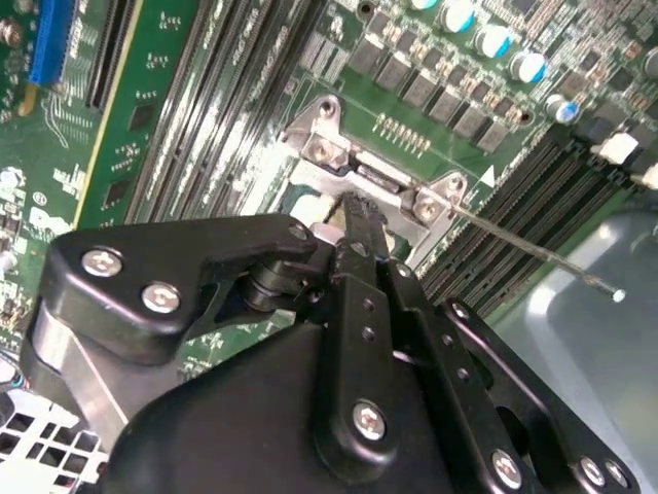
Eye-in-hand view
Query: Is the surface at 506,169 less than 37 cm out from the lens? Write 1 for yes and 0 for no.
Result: 1
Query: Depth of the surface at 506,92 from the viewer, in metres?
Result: 0.136 m
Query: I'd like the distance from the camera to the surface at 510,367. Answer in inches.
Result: 4.0 in
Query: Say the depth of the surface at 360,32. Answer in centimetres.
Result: 12.7 cm
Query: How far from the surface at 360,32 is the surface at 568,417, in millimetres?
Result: 120 mm
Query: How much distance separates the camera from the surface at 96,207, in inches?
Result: 5.3 in
